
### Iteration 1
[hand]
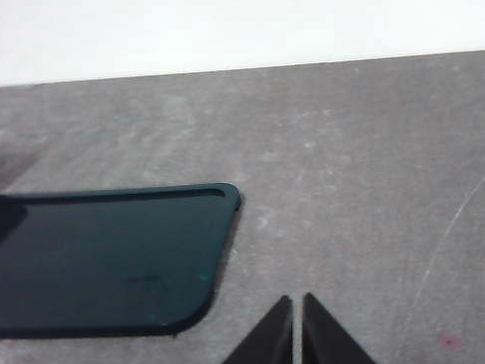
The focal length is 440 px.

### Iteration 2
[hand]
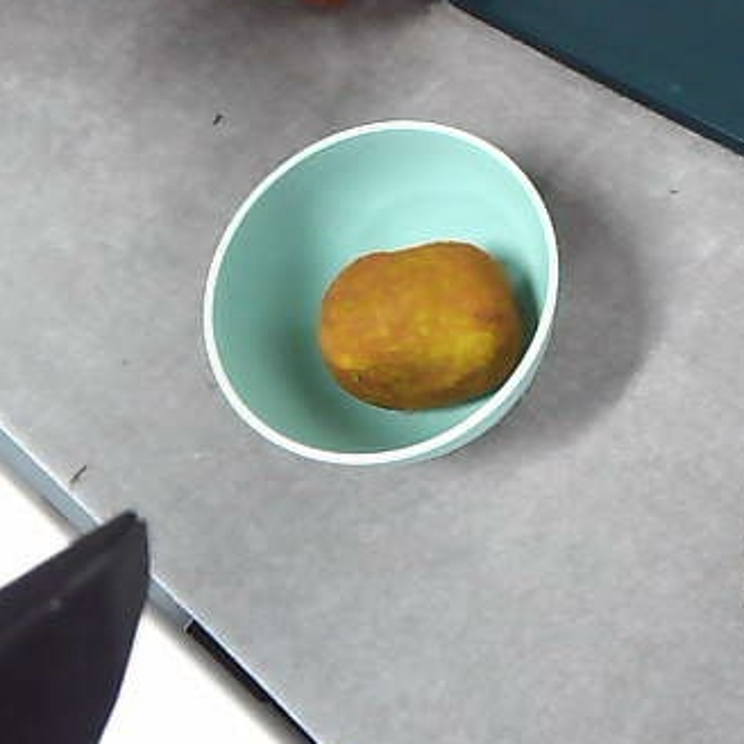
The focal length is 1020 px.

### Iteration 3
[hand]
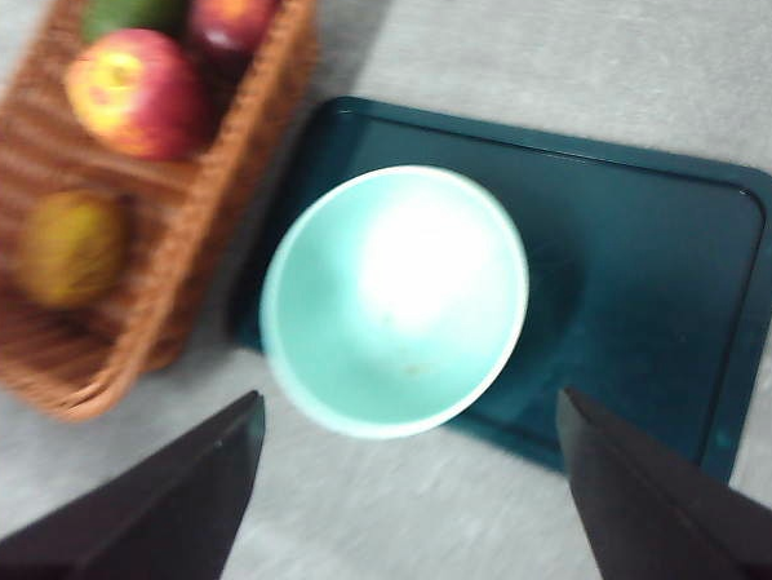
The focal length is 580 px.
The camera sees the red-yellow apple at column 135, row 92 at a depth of 31.8 cm.
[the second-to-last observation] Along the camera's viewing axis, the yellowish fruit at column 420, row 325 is 32.9 cm out.
